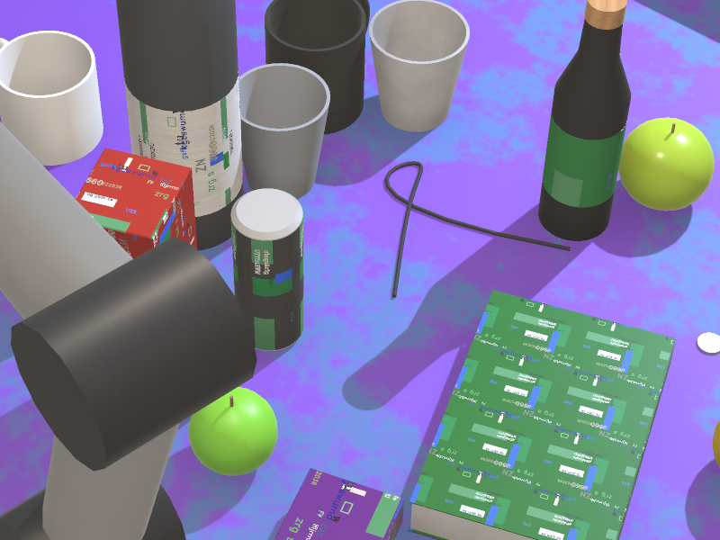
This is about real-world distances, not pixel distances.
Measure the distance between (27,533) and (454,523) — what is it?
338 mm

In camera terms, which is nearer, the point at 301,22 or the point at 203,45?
the point at 203,45

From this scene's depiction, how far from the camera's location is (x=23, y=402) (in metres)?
1.350

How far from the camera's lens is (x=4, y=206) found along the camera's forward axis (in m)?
0.943

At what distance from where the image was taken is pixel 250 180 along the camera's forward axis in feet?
4.910

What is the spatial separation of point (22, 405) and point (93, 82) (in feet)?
0.987

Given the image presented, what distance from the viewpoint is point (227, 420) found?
1.269 m

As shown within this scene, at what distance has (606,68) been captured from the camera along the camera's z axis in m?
1.355

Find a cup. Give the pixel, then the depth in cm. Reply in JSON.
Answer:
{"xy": [283, 108], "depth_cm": 150.3}

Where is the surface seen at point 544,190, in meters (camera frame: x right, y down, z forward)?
(0.152, -0.065, 1.461)

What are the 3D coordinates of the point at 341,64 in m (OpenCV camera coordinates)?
(-0.016, -0.174, 1.503)

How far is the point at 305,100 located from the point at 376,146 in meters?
0.090

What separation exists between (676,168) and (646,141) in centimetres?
3.4

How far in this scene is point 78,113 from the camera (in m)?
1.496

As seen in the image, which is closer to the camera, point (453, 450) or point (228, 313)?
point (228, 313)

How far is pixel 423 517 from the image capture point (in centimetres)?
126.3

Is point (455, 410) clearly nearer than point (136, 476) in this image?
No

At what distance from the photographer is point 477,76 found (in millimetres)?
1611

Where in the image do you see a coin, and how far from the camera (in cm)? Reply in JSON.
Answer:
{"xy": [709, 343], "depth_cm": 140.0}
